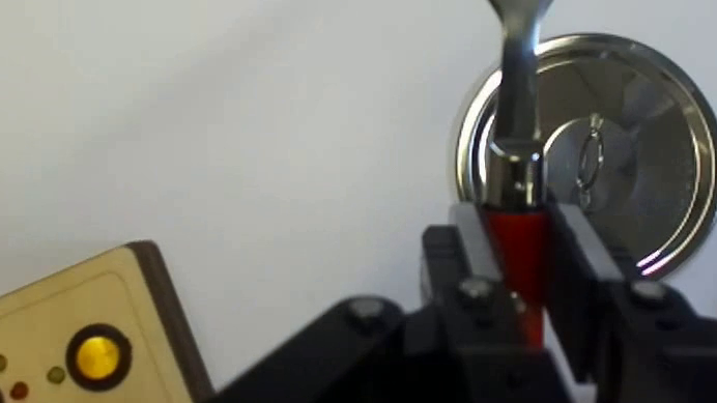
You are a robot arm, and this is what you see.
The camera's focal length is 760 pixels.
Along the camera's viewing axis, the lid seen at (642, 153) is 28.5 cm out.
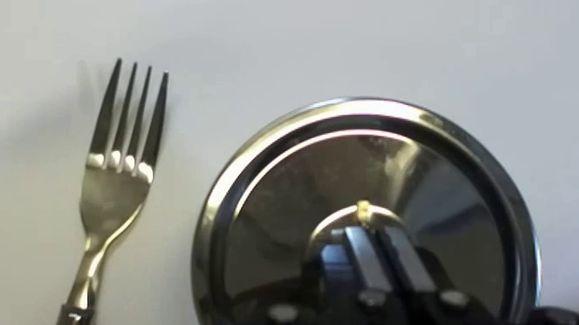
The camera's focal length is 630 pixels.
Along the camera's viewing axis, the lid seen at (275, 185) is 19.3 cm out.
